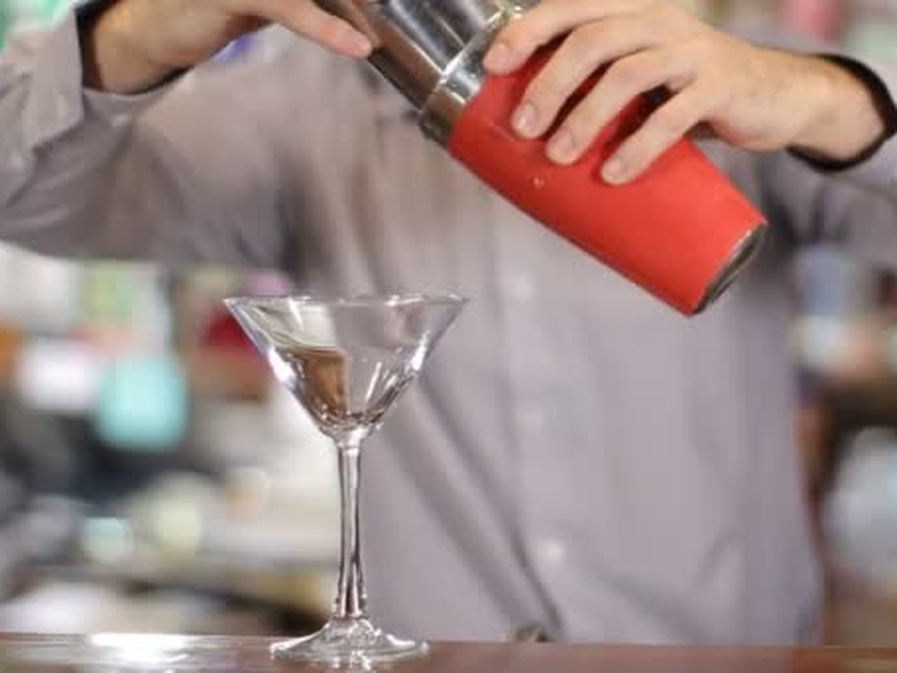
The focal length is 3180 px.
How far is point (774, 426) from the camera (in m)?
2.159
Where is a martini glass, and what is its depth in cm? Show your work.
Position in the image: (347, 410)
Edges: (347, 300), (351, 662)
Size in pixels = sqrt((351 - 347)**2 + (662 - 300)**2) = 362 px
Physical size ~ 18.0 cm
Depth = focal length * physical size / size in pixels = 3180 * 18.0 / 362 = 158.1 cm
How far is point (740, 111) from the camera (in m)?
1.712
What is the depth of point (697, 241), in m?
1.614
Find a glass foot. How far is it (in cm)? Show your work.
Position in the image: (349, 646)
Edges: (270, 648), (425, 644)
Size in pixels = sqrt((425 - 270)**2 + (648 - 644)**2) = 155 px
Physical size ~ 7.6 cm
Depth = focal length * physical size / size in pixels = 3180 * 7.6 / 155 = 155.9 cm
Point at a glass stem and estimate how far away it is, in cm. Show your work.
Position in the image: (349, 536)
Edges: (349, 441), (351, 618)
Size in pixels = sqrt((351 - 349)**2 + (618 - 441)**2) = 177 px
Physical size ~ 8.8 cm
Depth = focal length * physical size / size in pixels = 3180 * 8.8 / 177 = 158.1 cm
